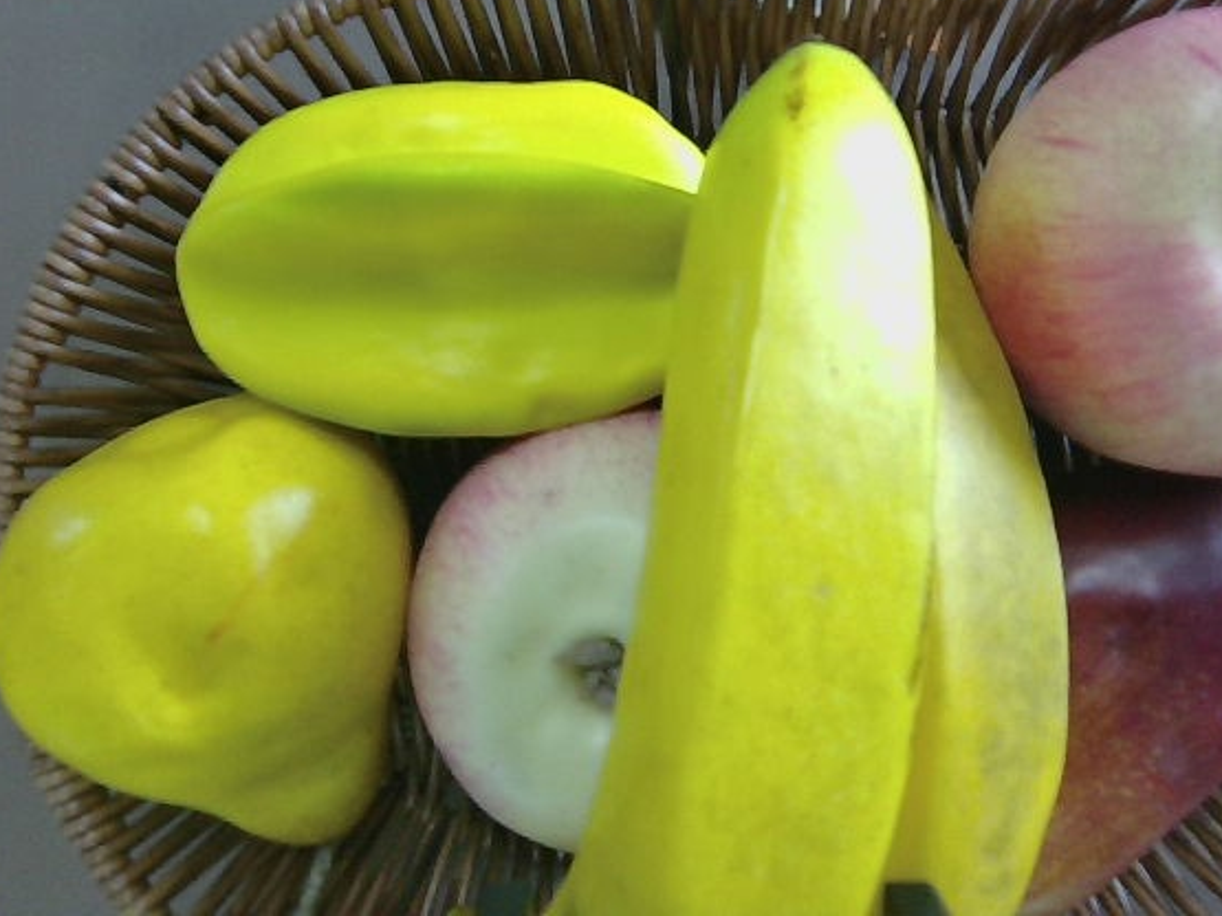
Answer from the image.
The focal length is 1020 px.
[request] From the camera's viewpoint, on which side of the rounded yellow fruit located at (201, 584) is the pink apple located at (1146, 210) not located: left or right?
(A) left
(B) right
[reply] (A)
[request] If x runs from the photo's left edge rightward, is the pink apple's x minus the rounded yellow fruit located at (201, 584)'s x negative?
(A) yes
(B) no
[reply] (B)
